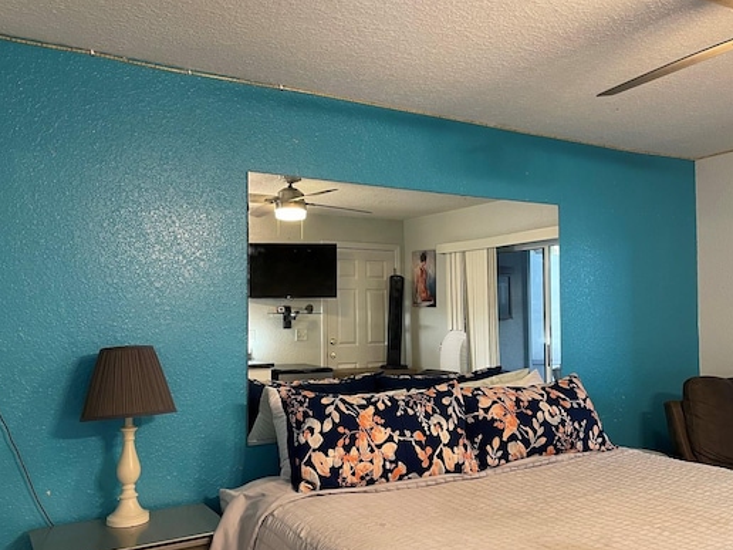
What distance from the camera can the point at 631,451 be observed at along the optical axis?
2928 millimetres

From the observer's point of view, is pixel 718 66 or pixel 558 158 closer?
pixel 718 66

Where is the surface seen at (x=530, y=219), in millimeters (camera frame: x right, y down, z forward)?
(852, -287, 3460)

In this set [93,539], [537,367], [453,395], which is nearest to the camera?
[93,539]

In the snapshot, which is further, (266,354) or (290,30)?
(266,354)

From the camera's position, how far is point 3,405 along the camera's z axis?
89.0 inches

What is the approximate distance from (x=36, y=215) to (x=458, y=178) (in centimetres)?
181

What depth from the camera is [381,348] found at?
119 inches

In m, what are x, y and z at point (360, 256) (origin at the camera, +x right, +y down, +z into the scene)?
(-0.03, -0.08, 3.03)

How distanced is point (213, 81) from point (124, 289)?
2.84 feet

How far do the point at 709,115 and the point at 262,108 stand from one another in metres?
2.08

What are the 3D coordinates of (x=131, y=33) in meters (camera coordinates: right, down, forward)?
(-0.77, -0.79, 2.26)

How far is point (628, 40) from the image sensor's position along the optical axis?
2259 mm

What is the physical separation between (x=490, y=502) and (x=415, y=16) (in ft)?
5.18

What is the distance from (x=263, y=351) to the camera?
272 centimetres

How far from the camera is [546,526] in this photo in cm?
195

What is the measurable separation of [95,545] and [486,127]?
2431mm

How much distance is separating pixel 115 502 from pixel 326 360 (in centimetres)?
96

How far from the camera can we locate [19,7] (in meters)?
2.08

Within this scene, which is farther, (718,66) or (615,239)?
(615,239)

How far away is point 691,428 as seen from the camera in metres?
3.24

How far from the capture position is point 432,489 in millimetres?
2374

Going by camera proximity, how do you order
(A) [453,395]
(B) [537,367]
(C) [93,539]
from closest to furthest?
(C) [93,539] → (A) [453,395] → (B) [537,367]
